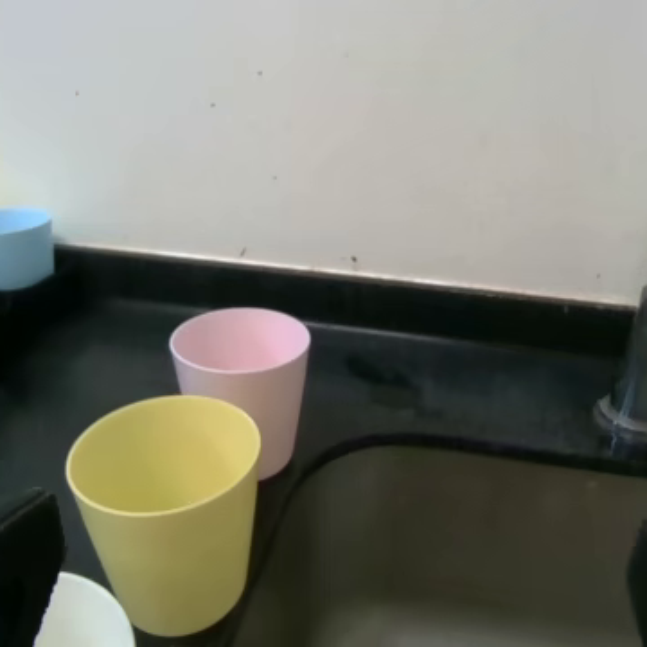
Q: After swapping the pink cup at 238,347 with the slightly white cup at 83,622, is the slightly white cup at 83,622 on the left or right side of the pink cup at 238,347, as seen by the camera?
1: right 2: left
A: 1
Q: To come at the yellow cup at 162,459 from its side facing the gripper, should you approach it from its right or left, in the camera's view?
1: right 2: left
A: 1
